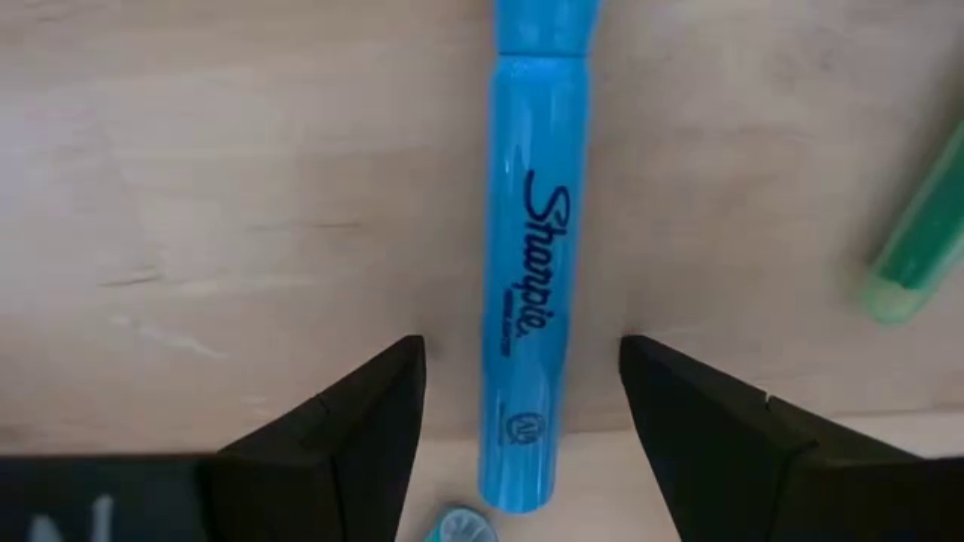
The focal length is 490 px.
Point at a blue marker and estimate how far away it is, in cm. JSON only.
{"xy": [539, 77], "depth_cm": 7.6}
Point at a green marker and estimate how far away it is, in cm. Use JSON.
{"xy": [919, 256], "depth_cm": 8.9}
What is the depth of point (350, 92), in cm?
9.2
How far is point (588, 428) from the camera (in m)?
0.124
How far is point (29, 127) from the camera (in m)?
0.098
